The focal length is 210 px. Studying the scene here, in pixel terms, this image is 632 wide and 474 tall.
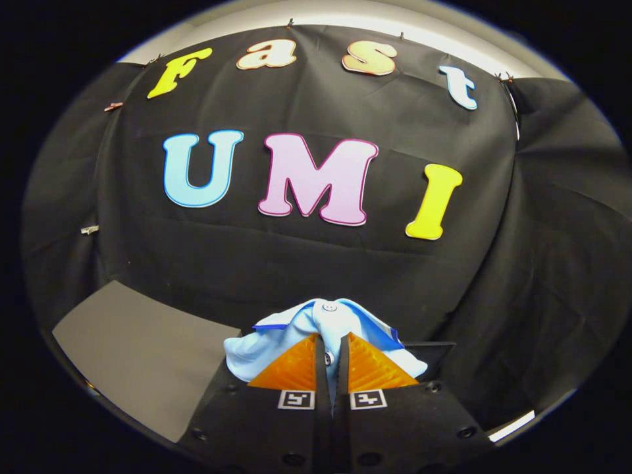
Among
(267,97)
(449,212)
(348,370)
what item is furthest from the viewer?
(449,212)

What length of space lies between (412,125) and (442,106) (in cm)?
18.0

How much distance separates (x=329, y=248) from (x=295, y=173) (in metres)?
0.31

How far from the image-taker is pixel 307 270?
0.75 meters

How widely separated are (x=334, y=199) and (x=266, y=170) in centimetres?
24.2

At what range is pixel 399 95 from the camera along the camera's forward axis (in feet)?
1.70

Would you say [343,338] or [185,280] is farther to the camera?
[185,280]

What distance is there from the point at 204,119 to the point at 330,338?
82.6 centimetres

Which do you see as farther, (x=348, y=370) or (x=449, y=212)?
(x=449, y=212)

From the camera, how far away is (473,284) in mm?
742

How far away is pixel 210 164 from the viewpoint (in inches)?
24.64

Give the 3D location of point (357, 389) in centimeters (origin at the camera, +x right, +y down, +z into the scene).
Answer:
(1.6, 7.6, 6.7)

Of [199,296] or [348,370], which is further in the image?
[199,296]

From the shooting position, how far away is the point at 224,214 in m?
0.69

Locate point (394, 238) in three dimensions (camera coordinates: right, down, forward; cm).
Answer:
(26.6, 0.6, 69.4)

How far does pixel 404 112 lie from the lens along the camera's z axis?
542 millimetres

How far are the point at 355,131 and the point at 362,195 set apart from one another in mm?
242

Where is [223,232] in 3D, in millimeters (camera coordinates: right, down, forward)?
(-335, -21, 716)

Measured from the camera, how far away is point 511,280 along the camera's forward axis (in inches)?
21.68

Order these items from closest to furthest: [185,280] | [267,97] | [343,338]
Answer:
[343,338] → [267,97] → [185,280]

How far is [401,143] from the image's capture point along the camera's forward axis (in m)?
0.58

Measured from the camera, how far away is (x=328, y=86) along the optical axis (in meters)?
0.53

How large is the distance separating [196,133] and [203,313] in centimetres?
89.5
